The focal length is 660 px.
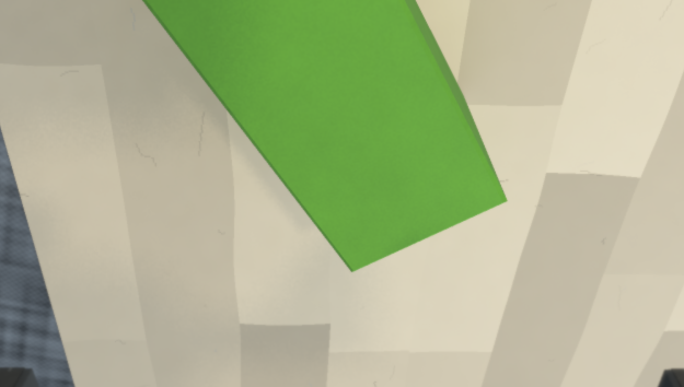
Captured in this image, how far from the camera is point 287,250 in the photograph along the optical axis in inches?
10.76

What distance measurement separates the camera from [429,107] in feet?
0.535

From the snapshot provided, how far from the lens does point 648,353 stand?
1.055ft

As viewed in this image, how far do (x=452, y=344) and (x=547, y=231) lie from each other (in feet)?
0.249

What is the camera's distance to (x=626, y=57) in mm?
230

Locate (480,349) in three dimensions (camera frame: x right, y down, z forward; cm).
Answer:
(6.7, 7.5, 31.4)

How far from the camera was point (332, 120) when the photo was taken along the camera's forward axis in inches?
6.46

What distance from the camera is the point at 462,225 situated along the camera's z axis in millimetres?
270

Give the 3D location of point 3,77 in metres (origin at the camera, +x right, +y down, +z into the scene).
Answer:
(-0.112, -0.038, 0.226)

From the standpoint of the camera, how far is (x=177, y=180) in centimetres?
25.2

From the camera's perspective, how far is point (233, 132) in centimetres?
24.1
